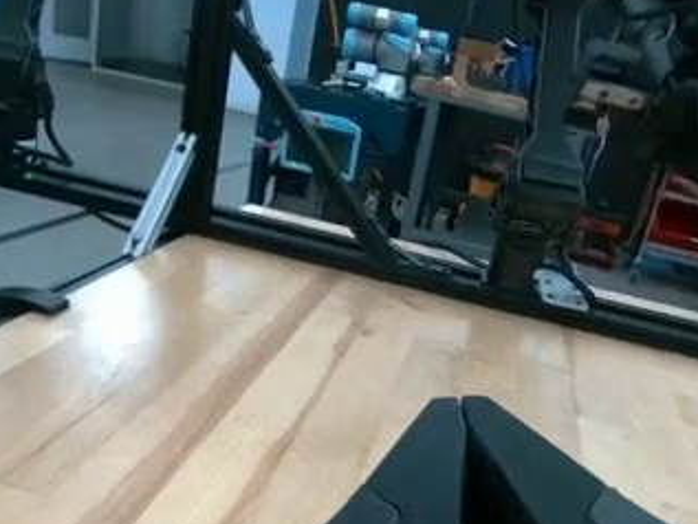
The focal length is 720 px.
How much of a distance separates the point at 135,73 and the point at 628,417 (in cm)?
540.0

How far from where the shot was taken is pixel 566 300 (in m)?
0.75

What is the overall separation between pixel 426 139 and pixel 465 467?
9.462ft

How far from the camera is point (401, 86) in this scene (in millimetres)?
2827

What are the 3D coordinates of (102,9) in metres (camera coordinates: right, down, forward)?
(-1.763, -1.804, 5.325)

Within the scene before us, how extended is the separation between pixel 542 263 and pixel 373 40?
2.21 m

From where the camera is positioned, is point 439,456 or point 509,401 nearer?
point 439,456

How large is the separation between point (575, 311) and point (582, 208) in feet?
0.36

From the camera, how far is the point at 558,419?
0.53 meters

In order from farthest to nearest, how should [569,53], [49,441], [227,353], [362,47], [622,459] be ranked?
[362,47] > [569,53] > [227,353] > [622,459] > [49,441]

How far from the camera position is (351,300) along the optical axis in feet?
2.29

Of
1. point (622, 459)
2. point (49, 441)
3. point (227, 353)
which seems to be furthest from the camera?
point (227, 353)

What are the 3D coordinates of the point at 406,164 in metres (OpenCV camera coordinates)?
(0.244, -0.405, 3.003)

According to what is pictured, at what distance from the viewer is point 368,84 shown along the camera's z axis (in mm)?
2836

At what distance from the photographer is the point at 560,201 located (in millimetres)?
697

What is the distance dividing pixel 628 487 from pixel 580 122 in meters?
0.24

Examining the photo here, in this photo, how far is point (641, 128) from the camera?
1.472ft

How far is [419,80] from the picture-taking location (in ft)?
9.14

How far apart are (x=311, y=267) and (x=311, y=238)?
0.06m

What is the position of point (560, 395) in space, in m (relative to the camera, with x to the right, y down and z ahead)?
(0.175, 0.110, 0.573)

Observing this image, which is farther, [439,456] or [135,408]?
[135,408]

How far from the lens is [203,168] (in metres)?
0.79

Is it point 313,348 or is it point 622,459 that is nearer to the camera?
point 622,459
